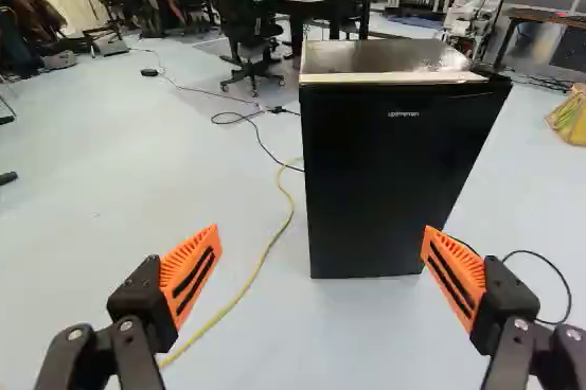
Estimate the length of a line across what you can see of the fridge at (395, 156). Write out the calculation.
Physical span ≈ 44.9 cm
Edge pixels: (303, 160), (479, 153)
Span in pixels = √((479 − 303)² + (160 − 153)²) = 176 px
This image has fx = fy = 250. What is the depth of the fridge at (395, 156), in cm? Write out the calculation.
Distance from the camera = focal length × physical span ÷ span in pixels = 250 × 44.9 ÷ 176 = 63.8 cm
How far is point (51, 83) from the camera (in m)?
2.82
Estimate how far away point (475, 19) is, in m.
2.72
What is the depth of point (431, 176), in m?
0.69
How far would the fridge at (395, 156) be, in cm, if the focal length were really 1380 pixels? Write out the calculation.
Distance from the camera = focal length × physical span ÷ span in pixels = 1380 × 44.9 ÷ 176 = 352.1 cm
